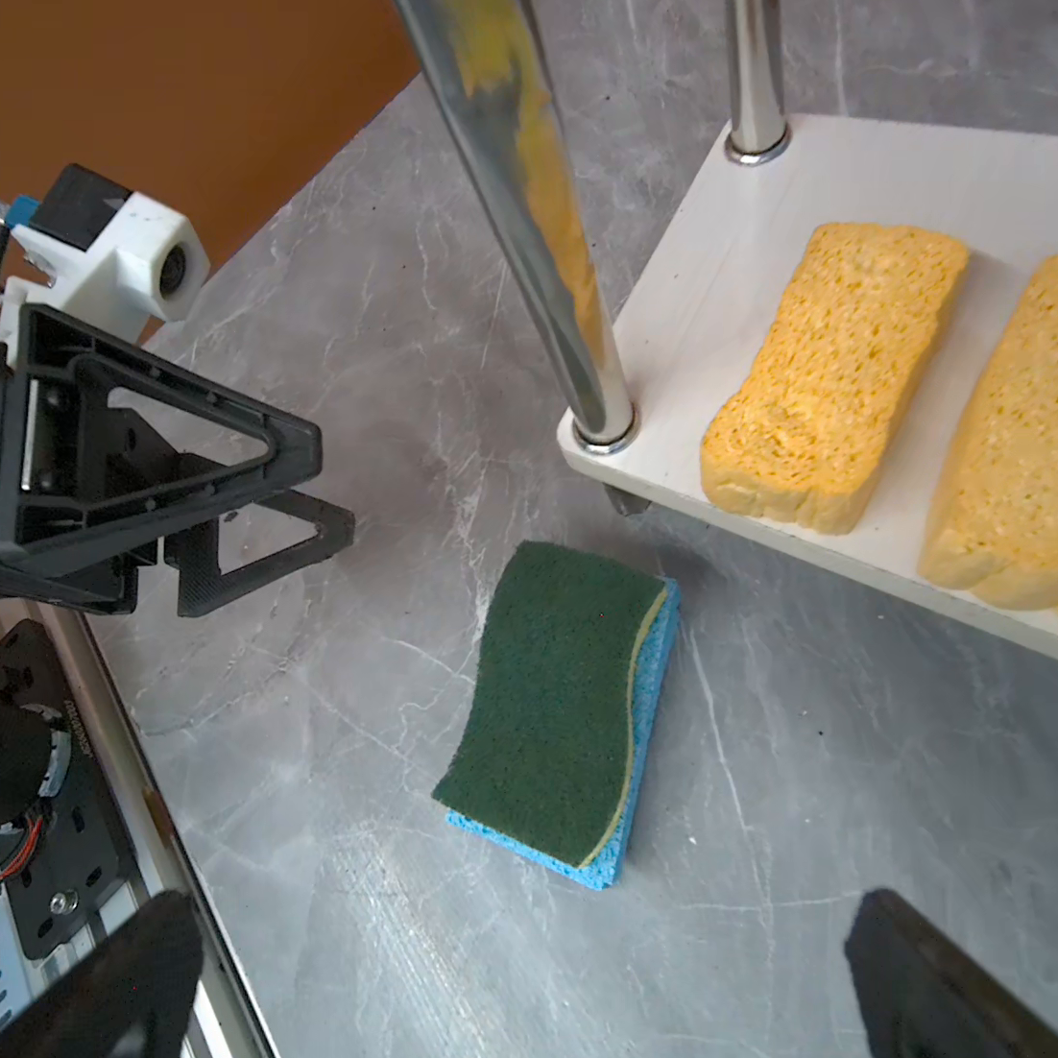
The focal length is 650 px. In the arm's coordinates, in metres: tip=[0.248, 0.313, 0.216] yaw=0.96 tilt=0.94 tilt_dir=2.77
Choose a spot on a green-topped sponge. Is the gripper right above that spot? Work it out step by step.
Green-topped sponge: pixel (544, 775)
Spot straight below the gripper: (677, 891)
Gap right in the picture ≈ -0.040 m
Gap up in the picture ≈ 0.039 m
Picture right, in the arm's axes = (cos(yaw), sin(yaw)) = (cos(0.96), sin(0.96)) = (0.574, 0.819)
Picture up, in the arm's axes = (-sin(yaw), cos(yaw)) = (-0.819, 0.574)
Move = gap right * picture right + gap up * picture up = -0.040 * (0.574, 0.819) + 0.039 * (-0.819, 0.574) = (-0.055, -0.010) m
New position = tip + move = (0.248, 0.313) + (-0.055, -0.010) = (0.193, 0.303) m
Length of the move = sqrt((-0.055)^2 + (-0.010)^2) = 0.056 m
Lined up (within 0.02 m)? 0.056 >= 0.02, so no
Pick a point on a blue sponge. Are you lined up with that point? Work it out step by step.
Blue sponge: pixel (653, 655)
Spot straight below the gripper: (677, 891)
Gap right in the picture ≈ 0.002 m
Gap up in the picture ≈ 0.086 m
Picture right, in the arm's axes = (cos(yaw), sin(yaw)) = (cos(0.96), sin(0.96)) = (0.574, 0.819)
Picture up, in the arm's axes = (-sin(yaw), cos(yaw)) = (-0.819, 0.574)
Move = gap right * picture right + gap up * picture up = 0.002 * (0.574, 0.819) + 0.086 * (-0.819, 0.574) = (-0.069, 0.051) m
New position = tip + move = (0.248, 0.313) + (-0.069, 0.051) = (0.179, 0.364) m
Length of the move = sqrt((-0.069)^2 + 0.051^2) = 0.086 m
Lined up (within 0.02 m)? 0.086 >= 0.02, so no
